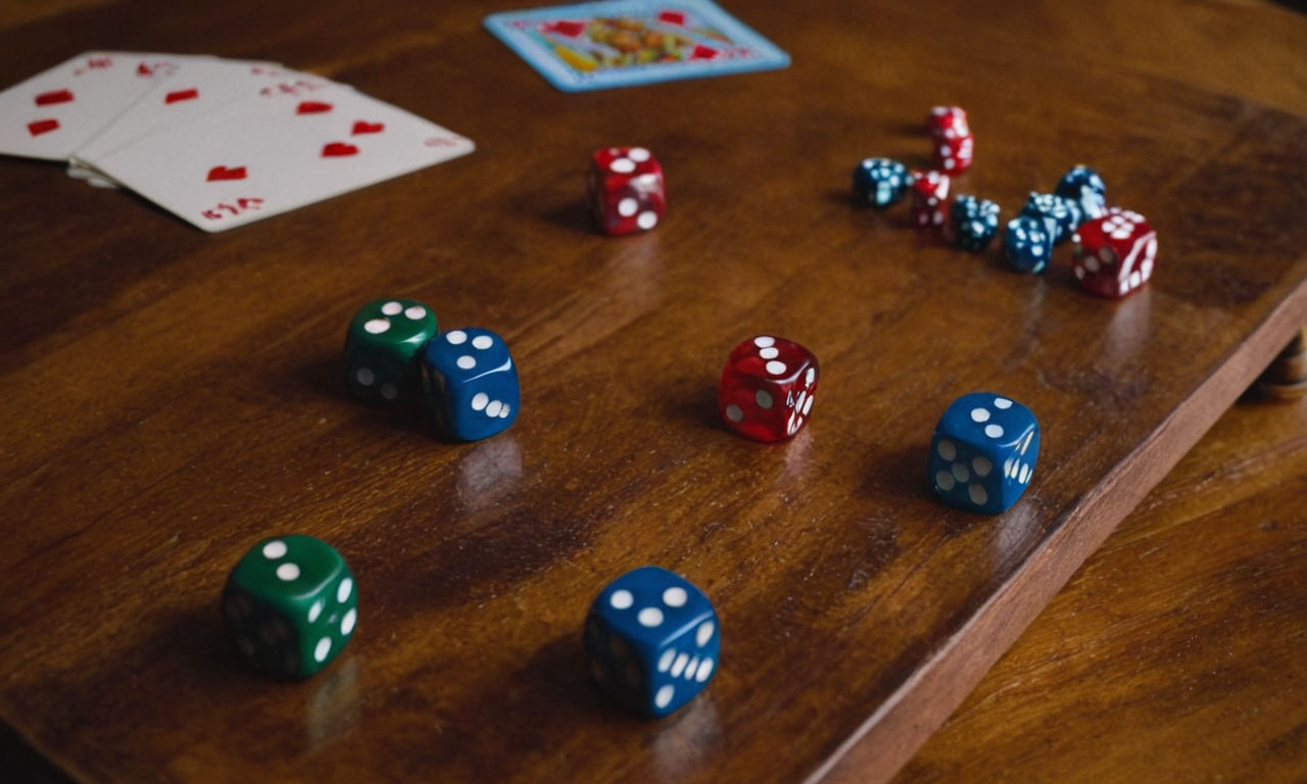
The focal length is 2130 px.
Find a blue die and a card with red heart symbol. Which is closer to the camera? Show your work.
Blue die: at (652, 640), depth ≈ 29.8 cm
Card with red heart symbol: at (279, 155), depth ≈ 44.8 cm
Comparison: 29.8 < 44.8
Closer to the camera: blue die
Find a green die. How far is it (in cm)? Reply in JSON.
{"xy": [290, 605], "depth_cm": 30.2}
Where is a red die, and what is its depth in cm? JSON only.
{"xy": [768, 388], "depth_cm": 35.4}
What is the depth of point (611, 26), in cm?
52.5
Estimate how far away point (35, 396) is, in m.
0.368
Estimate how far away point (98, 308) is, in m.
0.394
